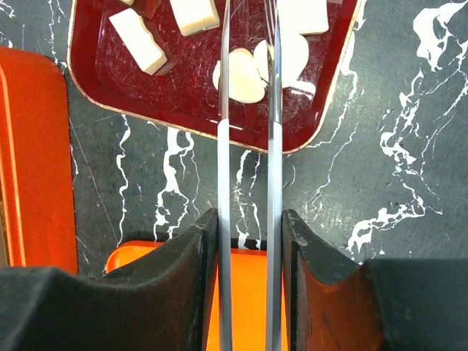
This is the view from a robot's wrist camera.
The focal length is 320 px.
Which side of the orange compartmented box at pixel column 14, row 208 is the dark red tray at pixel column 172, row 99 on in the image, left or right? right
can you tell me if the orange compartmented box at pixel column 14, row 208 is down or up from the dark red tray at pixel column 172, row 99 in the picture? down
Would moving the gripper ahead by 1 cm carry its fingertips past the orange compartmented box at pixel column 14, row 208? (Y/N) N
